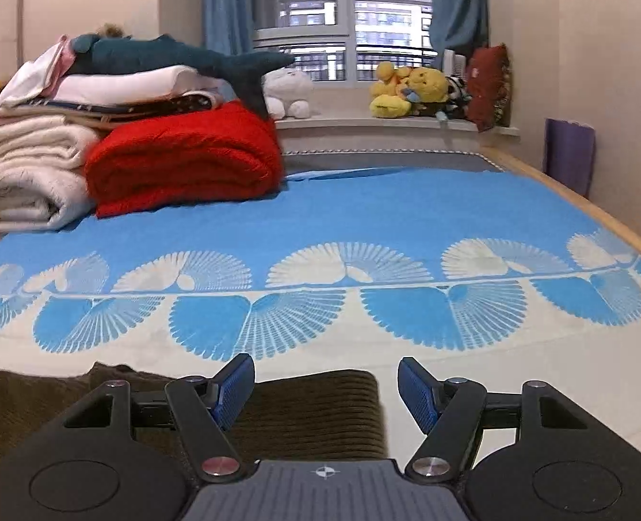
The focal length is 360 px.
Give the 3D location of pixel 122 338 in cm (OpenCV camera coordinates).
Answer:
(-29.6, 11.2, 46.7)

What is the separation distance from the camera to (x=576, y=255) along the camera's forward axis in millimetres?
599

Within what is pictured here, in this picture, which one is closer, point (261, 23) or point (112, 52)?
point (112, 52)

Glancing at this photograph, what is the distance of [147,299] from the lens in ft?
1.817

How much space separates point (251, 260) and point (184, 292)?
141 millimetres

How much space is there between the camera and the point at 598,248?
0.608 m

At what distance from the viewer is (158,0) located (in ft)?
3.488

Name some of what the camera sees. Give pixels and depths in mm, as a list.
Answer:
- blue-and-cream fan-patterned sheet (378, 226): 758 mm

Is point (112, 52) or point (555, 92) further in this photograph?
point (555, 92)

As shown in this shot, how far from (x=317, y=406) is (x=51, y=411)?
0.322 m

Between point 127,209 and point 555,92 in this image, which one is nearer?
point 127,209

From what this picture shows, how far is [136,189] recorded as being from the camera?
912 mm

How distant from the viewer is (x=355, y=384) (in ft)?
1.046

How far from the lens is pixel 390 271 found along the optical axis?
594 mm

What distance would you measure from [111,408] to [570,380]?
463mm

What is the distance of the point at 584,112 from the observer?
3.382 feet

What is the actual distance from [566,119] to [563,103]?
2.87 inches

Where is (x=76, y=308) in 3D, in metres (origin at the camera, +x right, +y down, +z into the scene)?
(-0.443, 0.080, 0.535)
